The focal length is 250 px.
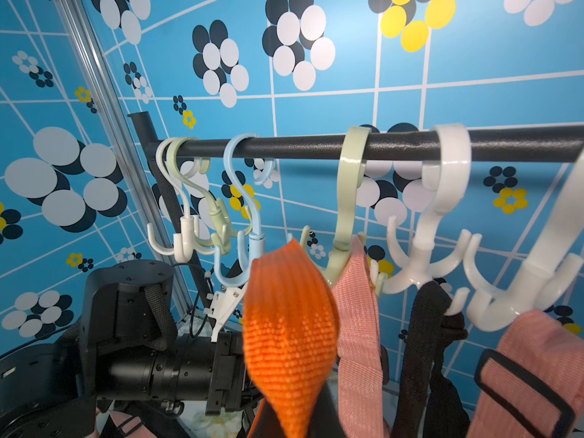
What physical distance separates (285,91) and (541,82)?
0.339 meters

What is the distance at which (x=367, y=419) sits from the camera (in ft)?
0.652

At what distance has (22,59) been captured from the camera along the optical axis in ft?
1.521

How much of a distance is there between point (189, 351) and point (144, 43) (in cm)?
57.1

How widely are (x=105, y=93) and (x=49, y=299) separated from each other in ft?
1.520

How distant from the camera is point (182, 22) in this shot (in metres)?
0.448

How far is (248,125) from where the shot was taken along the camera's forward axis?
48.0 cm

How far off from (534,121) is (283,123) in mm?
354

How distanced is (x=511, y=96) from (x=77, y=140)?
2.674 ft

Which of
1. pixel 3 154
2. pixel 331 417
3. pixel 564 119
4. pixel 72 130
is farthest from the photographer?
pixel 72 130

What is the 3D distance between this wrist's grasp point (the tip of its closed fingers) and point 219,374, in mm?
28

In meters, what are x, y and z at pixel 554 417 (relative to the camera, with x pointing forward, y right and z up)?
(0.155, 0.161, -0.114)

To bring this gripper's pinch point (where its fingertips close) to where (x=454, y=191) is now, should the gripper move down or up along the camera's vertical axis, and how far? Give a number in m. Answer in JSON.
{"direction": "up", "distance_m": 0.064}

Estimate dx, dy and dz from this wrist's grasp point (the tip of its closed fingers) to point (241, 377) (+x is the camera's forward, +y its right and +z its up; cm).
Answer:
(16.1, -5.1, -10.6)

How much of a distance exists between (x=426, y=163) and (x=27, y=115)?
72.0cm

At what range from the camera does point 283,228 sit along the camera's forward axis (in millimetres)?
550

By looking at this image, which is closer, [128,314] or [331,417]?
[331,417]

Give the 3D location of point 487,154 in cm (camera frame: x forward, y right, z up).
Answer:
(13.4, 10.6, 3.2)

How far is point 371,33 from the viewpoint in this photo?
34.2 cm

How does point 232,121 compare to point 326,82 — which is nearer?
point 326,82

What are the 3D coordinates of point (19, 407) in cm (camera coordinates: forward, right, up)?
(17.6, -19.8, -12.7)

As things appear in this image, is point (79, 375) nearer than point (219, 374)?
No

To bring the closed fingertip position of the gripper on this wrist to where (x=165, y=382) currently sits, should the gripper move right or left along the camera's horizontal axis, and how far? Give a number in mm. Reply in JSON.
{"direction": "left", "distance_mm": 124}

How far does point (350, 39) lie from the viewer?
0.355 meters

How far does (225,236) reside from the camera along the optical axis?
0.977 ft

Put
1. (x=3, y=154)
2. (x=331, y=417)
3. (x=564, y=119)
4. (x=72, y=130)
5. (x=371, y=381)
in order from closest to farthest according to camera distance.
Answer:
1. (x=331, y=417)
2. (x=371, y=381)
3. (x=564, y=119)
4. (x=3, y=154)
5. (x=72, y=130)

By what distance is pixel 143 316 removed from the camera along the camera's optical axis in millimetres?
230
